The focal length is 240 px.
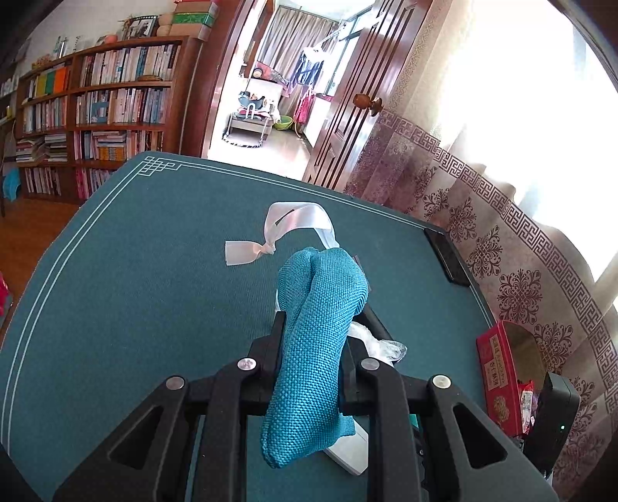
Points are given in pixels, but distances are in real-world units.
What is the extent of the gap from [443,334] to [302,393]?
322mm

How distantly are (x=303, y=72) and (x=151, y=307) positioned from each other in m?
4.04

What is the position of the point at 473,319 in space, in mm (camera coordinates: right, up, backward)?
(316, -115, -353)

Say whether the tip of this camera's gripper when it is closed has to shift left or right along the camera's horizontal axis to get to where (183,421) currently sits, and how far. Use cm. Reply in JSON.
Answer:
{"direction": "left", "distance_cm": 3.7}

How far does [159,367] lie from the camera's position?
0.16 metres

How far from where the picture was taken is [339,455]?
0.14 meters

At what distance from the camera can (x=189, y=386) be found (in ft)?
0.22

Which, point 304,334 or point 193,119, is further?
point 193,119

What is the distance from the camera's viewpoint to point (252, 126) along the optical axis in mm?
2856

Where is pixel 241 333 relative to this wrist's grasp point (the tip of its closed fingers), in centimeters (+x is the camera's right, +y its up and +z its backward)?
(-6.1, -3.7, -8.3)

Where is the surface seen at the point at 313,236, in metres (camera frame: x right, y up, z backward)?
(0.013, 0.033, -0.355)

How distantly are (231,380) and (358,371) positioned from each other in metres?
0.04

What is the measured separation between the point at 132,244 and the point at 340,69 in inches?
161.72

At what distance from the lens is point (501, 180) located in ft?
1.34

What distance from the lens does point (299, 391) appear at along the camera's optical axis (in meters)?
0.07

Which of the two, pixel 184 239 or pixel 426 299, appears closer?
pixel 184 239

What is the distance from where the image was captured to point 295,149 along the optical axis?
10.723 feet

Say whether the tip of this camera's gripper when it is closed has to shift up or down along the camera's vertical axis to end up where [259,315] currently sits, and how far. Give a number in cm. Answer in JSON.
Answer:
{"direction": "down", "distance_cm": 2.3}

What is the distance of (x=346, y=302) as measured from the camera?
0.10 m

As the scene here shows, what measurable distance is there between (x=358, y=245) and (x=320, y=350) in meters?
0.31

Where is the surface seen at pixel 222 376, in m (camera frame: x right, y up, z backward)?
(-0.028, -0.040, -0.070)

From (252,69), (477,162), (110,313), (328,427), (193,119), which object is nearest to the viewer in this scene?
(328,427)

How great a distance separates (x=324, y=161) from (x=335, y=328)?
1.16 meters

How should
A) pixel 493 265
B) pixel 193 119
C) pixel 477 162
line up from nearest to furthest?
1. pixel 493 265
2. pixel 477 162
3. pixel 193 119

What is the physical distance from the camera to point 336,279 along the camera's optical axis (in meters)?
0.10

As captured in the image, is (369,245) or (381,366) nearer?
(381,366)

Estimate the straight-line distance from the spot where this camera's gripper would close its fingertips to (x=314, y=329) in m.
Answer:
0.05
